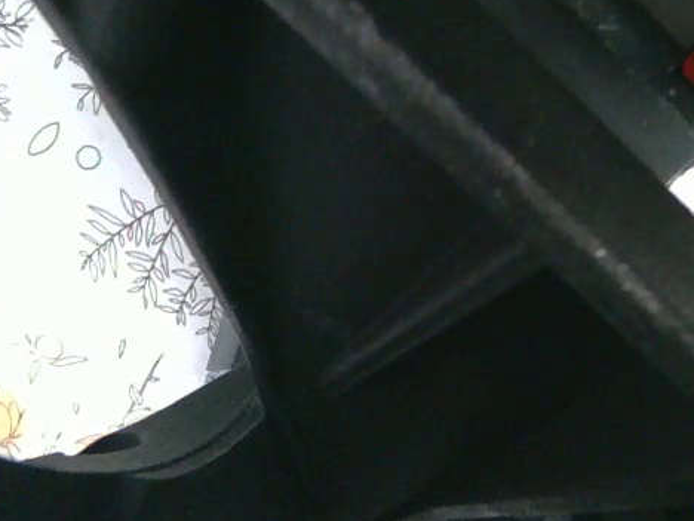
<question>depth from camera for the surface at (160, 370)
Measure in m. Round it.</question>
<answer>0.18 metres.</answer>
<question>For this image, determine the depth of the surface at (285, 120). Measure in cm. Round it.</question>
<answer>7 centimetres.</answer>
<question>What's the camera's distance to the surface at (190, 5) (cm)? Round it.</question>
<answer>6 centimetres.</answer>
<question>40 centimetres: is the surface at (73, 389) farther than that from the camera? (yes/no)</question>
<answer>No.</answer>
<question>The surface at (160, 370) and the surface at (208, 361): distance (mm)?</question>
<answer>14 millimetres.</answer>
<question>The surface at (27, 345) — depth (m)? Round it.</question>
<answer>0.19 metres.</answer>
